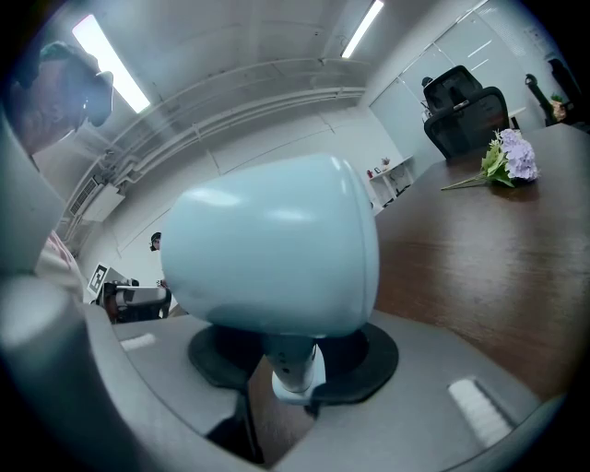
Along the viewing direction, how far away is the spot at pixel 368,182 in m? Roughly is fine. 2.8
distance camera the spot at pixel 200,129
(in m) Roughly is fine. 1.6
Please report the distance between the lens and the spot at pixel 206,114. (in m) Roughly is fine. 2.0
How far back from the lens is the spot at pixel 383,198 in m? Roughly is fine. 2.8
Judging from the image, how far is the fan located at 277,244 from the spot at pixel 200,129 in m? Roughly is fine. 2.6
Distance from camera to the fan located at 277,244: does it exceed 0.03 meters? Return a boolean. True
